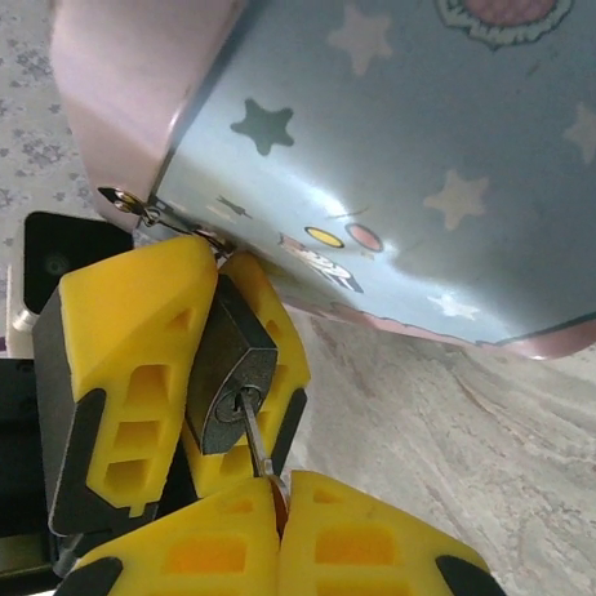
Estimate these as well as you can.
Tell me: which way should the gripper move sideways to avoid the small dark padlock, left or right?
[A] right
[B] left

A

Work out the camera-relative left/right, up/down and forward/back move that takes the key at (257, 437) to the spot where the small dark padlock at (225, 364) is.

7 millimeters to the left / 15 millimeters up / 2 millimeters forward

